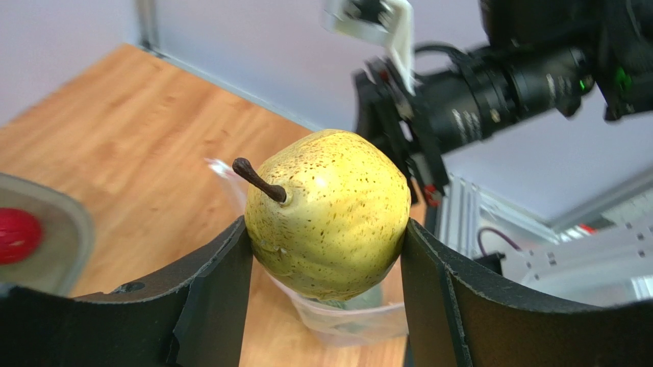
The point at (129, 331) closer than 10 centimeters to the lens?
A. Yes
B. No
A
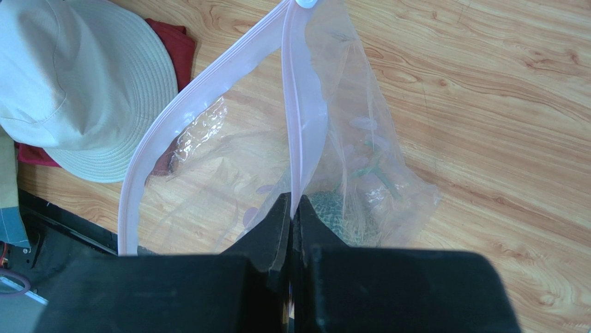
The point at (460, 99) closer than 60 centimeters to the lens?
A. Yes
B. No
A
